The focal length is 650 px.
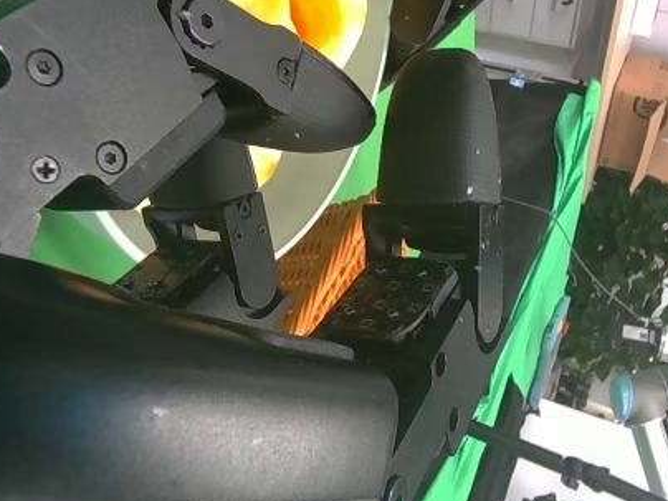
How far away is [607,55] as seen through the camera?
6.624ft

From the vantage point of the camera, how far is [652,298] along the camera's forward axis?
14.115ft

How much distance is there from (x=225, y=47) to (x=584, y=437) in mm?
2048

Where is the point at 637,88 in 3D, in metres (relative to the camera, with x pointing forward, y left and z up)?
(2.257, -1.124, 0.602)

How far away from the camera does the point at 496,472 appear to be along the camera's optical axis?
1.213 metres

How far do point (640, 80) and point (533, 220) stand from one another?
4.778 feet

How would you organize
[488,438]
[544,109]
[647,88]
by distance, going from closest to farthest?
[488,438]
[544,109]
[647,88]

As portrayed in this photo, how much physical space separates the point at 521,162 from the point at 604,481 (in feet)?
2.067

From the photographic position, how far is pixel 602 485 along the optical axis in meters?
0.841

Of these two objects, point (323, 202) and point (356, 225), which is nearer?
point (323, 202)

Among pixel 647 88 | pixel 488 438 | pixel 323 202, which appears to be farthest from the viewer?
pixel 647 88

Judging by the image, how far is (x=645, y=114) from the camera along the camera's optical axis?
225.8 centimetres

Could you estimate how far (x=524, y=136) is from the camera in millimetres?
1263

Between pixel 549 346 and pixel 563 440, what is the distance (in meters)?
0.437

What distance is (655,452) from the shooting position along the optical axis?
5.065 ft

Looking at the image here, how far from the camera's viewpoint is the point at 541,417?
198.1 cm

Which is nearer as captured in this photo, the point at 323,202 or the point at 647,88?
the point at 323,202

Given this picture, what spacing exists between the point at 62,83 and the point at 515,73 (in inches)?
56.30

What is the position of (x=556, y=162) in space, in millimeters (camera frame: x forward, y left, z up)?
(1226, -439, 173)

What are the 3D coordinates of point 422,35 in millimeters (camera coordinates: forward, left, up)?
(294, -41, 100)

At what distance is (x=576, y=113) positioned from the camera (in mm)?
1287

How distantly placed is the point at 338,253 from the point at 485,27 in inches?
87.14

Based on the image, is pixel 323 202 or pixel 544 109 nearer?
pixel 323 202
